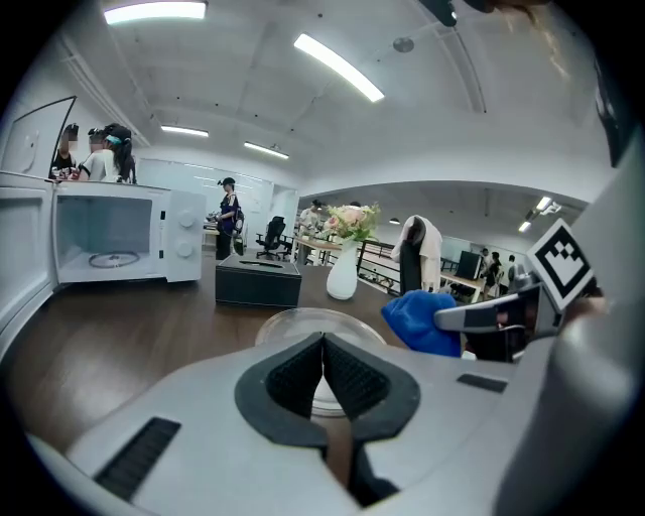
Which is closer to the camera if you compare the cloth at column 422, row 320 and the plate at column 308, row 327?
cloth
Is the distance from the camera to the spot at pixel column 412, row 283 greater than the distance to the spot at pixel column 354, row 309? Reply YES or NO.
YES
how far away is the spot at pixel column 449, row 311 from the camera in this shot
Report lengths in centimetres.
13.9
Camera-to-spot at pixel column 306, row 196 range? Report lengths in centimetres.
514.6
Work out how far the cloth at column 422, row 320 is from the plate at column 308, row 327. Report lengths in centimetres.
22.6
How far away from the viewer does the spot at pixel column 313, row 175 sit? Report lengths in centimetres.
489.0
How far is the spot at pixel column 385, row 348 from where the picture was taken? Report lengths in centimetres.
8.2
